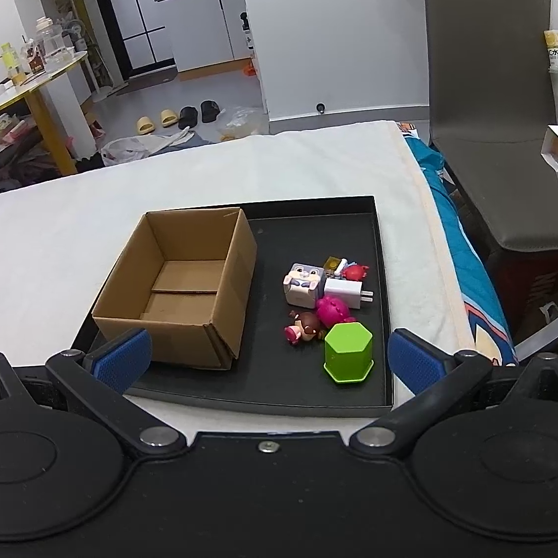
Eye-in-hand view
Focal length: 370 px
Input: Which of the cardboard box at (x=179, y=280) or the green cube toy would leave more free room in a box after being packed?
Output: the green cube toy
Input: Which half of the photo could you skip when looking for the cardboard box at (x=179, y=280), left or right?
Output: right
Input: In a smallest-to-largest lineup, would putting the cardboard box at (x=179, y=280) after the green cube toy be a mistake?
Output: no
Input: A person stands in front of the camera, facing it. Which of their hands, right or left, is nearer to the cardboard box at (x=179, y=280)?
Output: right
